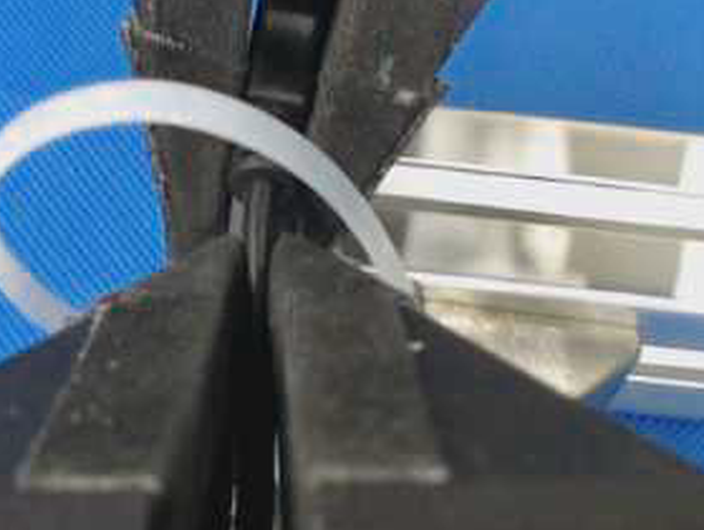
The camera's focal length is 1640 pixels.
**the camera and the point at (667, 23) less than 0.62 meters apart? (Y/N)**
Y

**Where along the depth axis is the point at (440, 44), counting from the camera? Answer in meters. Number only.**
0.146

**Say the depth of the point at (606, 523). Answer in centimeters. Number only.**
8.0

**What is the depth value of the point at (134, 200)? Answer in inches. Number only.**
9.6

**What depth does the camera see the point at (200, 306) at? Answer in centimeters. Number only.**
12.7

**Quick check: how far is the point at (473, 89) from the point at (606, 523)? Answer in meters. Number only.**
0.190

